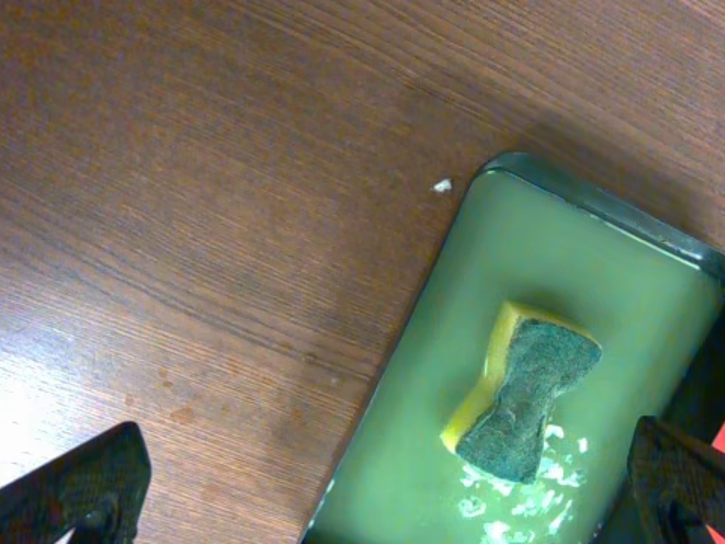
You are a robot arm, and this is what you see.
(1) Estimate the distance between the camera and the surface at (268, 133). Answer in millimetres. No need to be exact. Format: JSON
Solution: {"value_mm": 263}
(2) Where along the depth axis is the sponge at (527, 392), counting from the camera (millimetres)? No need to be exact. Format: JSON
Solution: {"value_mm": 263}
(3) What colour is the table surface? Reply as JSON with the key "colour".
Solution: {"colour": "brown"}
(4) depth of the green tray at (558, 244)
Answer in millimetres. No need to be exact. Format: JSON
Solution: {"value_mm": 273}
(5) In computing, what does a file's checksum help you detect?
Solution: Corruption or changes in the file
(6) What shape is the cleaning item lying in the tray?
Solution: Like an hourglass, narrower in the middle
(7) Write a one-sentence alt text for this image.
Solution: A yellow and green sponge lies beside scattered white bits in a green tray on a wooden table, with dark gripper fingers at the edges.
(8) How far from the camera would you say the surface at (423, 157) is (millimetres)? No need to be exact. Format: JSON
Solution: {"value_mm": 267}
